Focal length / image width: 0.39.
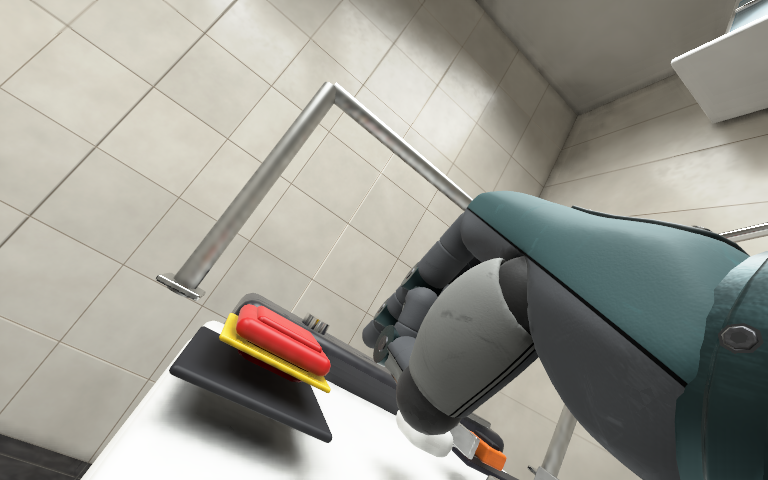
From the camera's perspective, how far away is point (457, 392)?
0.283ft

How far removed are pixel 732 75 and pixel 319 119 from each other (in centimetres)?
152.0

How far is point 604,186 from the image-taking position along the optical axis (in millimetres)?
1547

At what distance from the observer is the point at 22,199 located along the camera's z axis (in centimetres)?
102.8

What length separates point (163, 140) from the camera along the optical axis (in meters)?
1.185

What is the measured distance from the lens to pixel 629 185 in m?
1.432

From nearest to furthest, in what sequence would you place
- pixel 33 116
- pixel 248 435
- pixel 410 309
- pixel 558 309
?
pixel 558 309, pixel 410 309, pixel 248 435, pixel 33 116

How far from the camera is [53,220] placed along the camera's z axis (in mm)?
1055

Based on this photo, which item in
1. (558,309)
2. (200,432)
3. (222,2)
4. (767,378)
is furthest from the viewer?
(222,2)

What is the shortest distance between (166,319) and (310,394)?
1180 mm

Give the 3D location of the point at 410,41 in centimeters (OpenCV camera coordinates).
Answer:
(13.6, -102.2, 161.7)

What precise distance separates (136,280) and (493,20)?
2.210 m

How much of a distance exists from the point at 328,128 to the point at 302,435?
1.364 meters

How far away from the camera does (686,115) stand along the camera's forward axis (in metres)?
1.401

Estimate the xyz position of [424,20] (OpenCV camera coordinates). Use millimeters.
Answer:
(213, -1157, 1655)

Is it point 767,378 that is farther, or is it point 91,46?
point 91,46

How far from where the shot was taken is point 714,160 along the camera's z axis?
1187mm

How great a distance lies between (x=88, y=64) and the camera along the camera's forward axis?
111.0cm

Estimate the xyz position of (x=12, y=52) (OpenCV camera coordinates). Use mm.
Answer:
(-1225, -618, 1035)

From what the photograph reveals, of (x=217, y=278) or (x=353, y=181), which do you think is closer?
(x=217, y=278)

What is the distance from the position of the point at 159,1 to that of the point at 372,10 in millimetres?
898

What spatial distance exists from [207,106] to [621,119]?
206.5cm

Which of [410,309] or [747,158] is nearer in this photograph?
[410,309]
